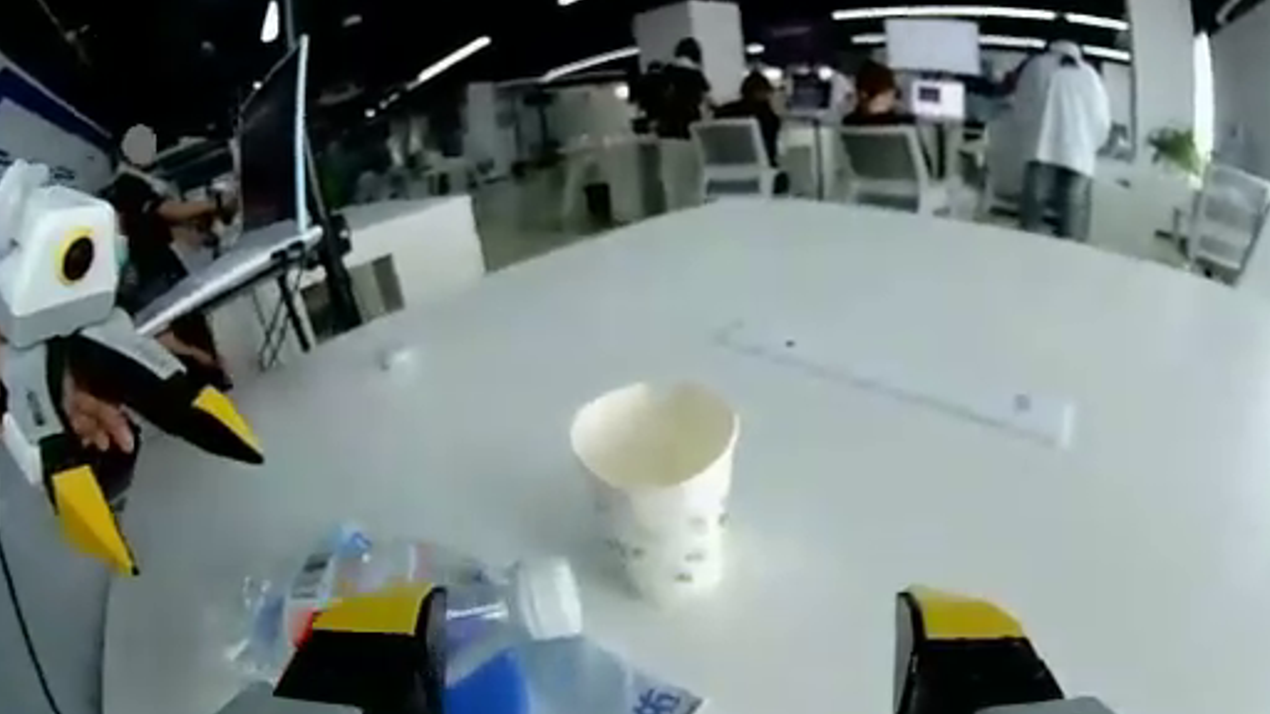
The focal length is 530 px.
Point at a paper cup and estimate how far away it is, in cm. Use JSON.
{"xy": [656, 442], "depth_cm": 22.7}
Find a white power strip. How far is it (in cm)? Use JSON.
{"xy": [1045, 417], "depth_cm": 29.0}
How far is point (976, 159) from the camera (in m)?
2.39
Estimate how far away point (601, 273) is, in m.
0.68
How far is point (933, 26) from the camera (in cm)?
237.1
